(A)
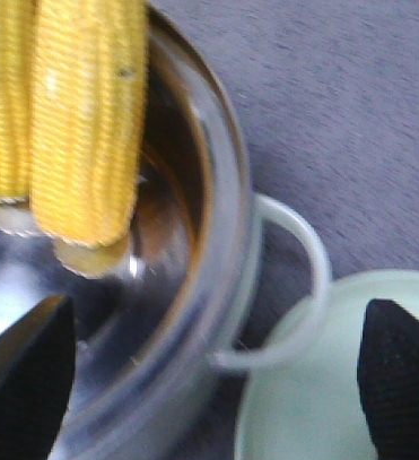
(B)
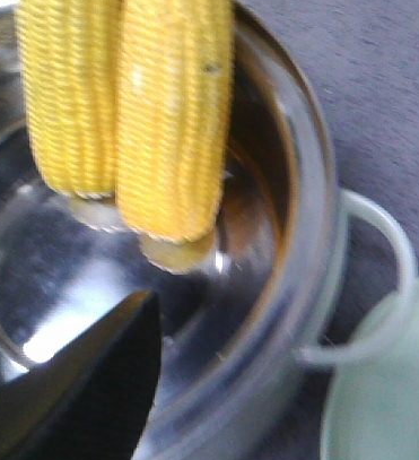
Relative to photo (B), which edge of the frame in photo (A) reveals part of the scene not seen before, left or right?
right

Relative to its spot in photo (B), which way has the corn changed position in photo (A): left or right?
left

